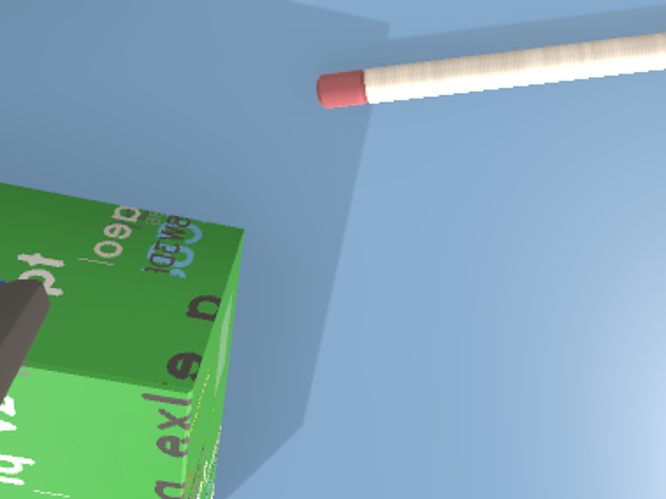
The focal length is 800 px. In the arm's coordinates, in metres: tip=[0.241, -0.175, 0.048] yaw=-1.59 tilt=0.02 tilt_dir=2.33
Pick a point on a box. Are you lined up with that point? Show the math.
Box: pixel (71, 420)
Spot straight below the gripper: (394, 38)
Offset right in the picture ≈ -0.071 m
Offset up in the picture ≈ -0.064 m
Picture right, in the arm's axes = (cos(yaw), sin(yaw)) = (cos(-1.59), sin(-1.59)) = (-0.019, -1.000)
Picture up, in the arm's axes = (-sin(yaw), cos(yaw)) = (1.000, -0.019)
Move = offset right * picture right + offset up * picture up = -0.071 * (-0.019, -1.000) + (-0.064) * (1.000, -0.019) = (-0.063, 0.072) m
New position = tip + move = (0.241, -0.175) + (-0.063, 0.072) = (0.178, -0.103) m
Distance to move = sqrt((-0.063)^2 + 0.072^2) = 0.096 m
Lined up (within 0.02 m)? 0.096 >= 0.02, so no
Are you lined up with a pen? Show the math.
Pen: pixel (568, 62)
Spot straight below the gripper: (394, 38)
Offset right in the picture ≈ 0.039 m
Offset up in the picture ≈ -0.002 m
Picture right, in the arm's axes = (cos(yaw), sin(yaw)) = (cos(-1.59), sin(-1.59)) = (-0.019, -1.000)
Picture up, in the arm's axes = (-sin(yaw), cos(yaw)) = (1.000, -0.019)
Move = offset right * picture right + offset up * picture up = 0.039 * (-0.019, -1.000) + (-0.002) * (1.000, -0.019) = (-0.003, -0.039) m
New position = tip + move = (0.241, -0.175) + (-0.003, -0.039) = (0.238, -0.214) m
Distance to move = sqrt((-0.003)^2 + (-0.039)^2) = 0.039 m
Lined up (within 0.02 m)? 0.039 >= 0.02, so no
